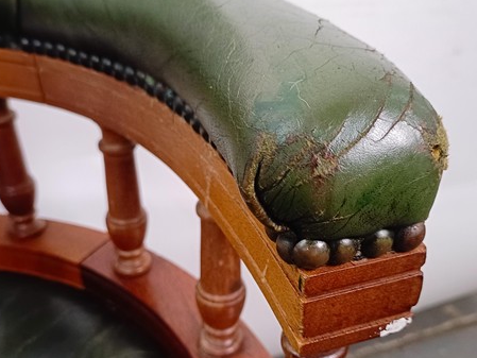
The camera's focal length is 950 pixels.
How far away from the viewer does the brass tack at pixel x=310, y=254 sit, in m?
0.456 m

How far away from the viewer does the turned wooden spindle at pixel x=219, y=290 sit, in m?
0.652 m

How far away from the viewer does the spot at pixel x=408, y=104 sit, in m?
0.465 m

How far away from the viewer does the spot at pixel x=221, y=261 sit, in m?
0.636 m

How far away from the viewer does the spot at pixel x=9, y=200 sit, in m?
0.774 m

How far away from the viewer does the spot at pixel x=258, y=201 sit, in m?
0.461 m

